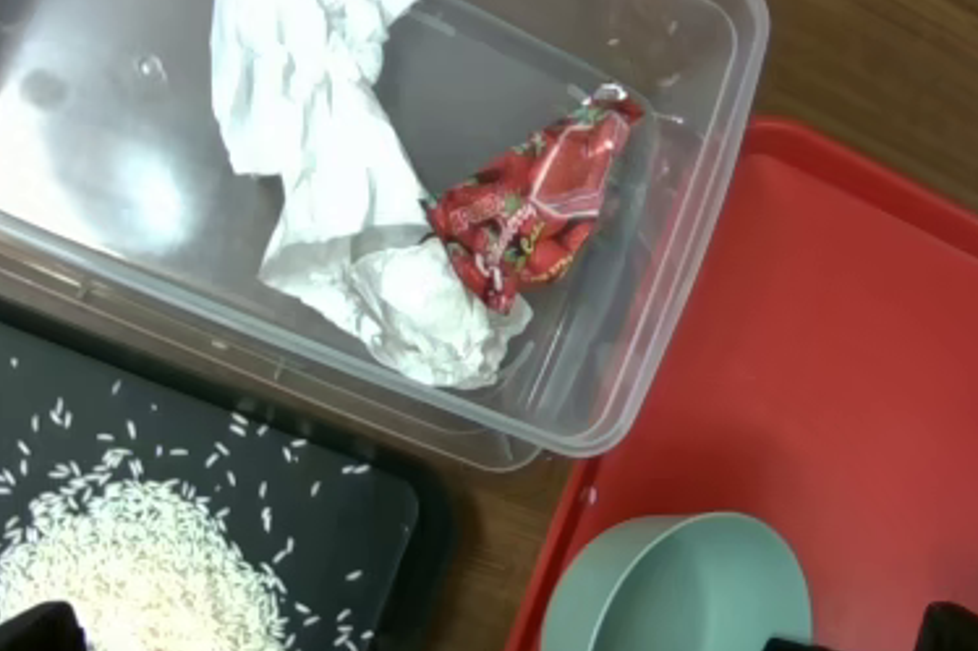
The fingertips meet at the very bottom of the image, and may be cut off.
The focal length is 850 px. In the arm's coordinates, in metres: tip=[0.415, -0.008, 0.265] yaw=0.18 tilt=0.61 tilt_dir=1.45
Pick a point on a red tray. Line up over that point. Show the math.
Red tray: at (919, 396)
Going straight down, the gripper lands at: (370, 504)
Offset right in the image ~ 0.268 m
Offset up in the image ~ 0.053 m
Image right, in the arm's axes = (cos(yaw), sin(yaw)) = (cos(0.18), sin(0.18)) = (0.984, 0.179)
Image up, in the arm's axes = (-sin(yaw), cos(yaw)) = (-0.179, 0.984)
Move = offset right * image right + offset up * image up = 0.268 * (0.984, 0.179) + 0.053 * (-0.179, 0.984) = (0.254, 0.100) m
New position = tip + move = (0.415, -0.008) + (0.254, 0.100) = (0.669, 0.092) m
Distance to move = sqrt(0.254**2 + 0.100**2) = 0.273 m
Already lined up (within 0.02 m)? 0.273 >= 0.02, so no
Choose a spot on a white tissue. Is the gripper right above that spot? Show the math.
White tissue: at (304, 19)
Going straight down, the gripper lands at: (370, 504)
Offset right in the image ~ -0.034 m
Offset up in the image ~ 0.191 m
Image right, in the arm's axes = (cos(yaw), sin(yaw)) = (cos(0.18), sin(0.18)) = (0.984, 0.179)
Image up, in the arm's axes = (-sin(yaw), cos(yaw)) = (-0.179, 0.984)
Move = offset right * image right + offset up * image up = -0.034 * (0.984, 0.179) + 0.191 * (-0.179, 0.984) = (-0.068, 0.182) m
New position = tip + move = (0.415, -0.008) + (-0.068, 0.182) = (0.347, 0.174) m
Distance to move = sqrt((-0.068)**2 + 0.182**2) = 0.194 m
Lined up (within 0.02 m)? 0.194 >= 0.02, so no
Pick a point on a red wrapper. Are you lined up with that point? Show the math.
Red wrapper: at (513, 218)
Going straight down, the gripper lands at: (370, 504)
Offset right in the image ~ 0.054 m
Offset up in the image ~ 0.119 m
Image right, in the arm's axes = (cos(yaw), sin(yaw)) = (cos(0.18), sin(0.18)) = (0.984, 0.179)
Image up, in the arm's axes = (-sin(yaw), cos(yaw)) = (-0.179, 0.984)
Move = offset right * image right + offset up * image up = 0.054 * (0.984, 0.179) + 0.119 * (-0.179, 0.984) = (0.032, 0.127) m
New position = tip + move = (0.415, -0.008) + (0.032, 0.127) = (0.447, 0.119) m
Distance to move = sqrt(0.032**2 + 0.127**2) = 0.131 m
Lined up (within 0.02 m)? 0.131 >= 0.02, so no
